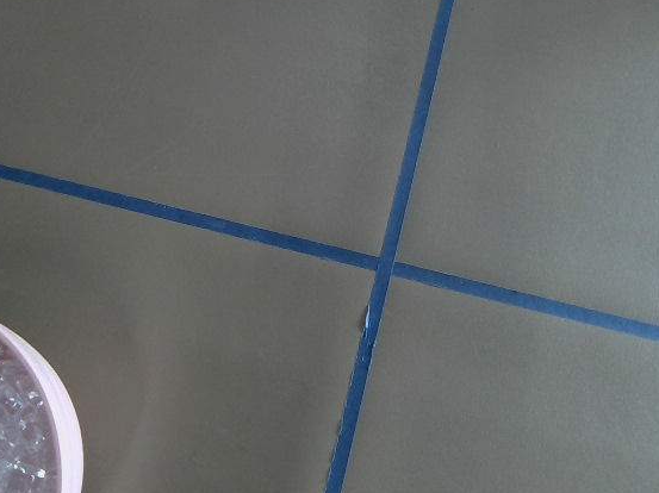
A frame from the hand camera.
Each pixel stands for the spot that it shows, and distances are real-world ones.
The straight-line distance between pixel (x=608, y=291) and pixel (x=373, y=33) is 25.0 cm.
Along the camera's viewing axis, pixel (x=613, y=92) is 41.0 cm out.
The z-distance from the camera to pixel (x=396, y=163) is 39.8 cm.
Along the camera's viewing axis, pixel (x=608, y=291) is 38.3 cm out.
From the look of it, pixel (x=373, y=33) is 41.8 cm from the camera.
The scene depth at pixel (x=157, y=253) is 38.3 cm.
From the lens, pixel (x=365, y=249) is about 38.6 cm away.
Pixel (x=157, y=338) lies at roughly 37.2 cm from the camera.
